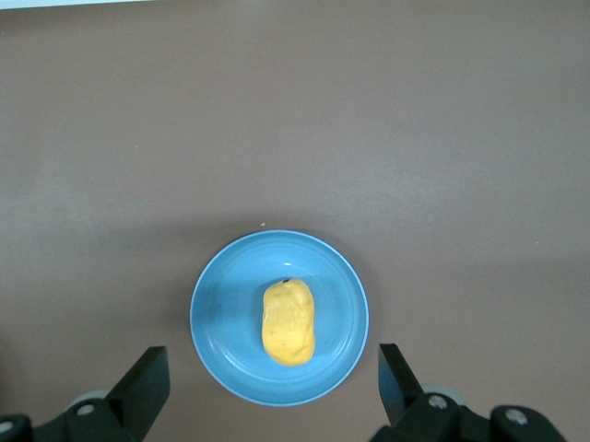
Operator: In gripper-forward terms, how far away is the potato at (x=289, y=322) from the tips, in centimeters? Answer in a sentence.
Robot: The potato at (x=289, y=322) is 19.5 cm ahead.
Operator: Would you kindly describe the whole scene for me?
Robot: A round blue plate sits on a plain, greyish-brown surface, with a yellow, potato-like object resting on it. Two black gripper fingers reach in from the bottom corners of the photo. The rest of the surface is mostly bare.
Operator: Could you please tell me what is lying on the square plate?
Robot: The plate is actually round rather than square, and a lumpy yellow object is lying on it.
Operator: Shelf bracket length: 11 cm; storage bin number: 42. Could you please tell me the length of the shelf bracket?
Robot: 11 cm
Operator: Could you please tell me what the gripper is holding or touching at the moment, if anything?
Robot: The gripper's fingers are open and don't appear to be holding anything.
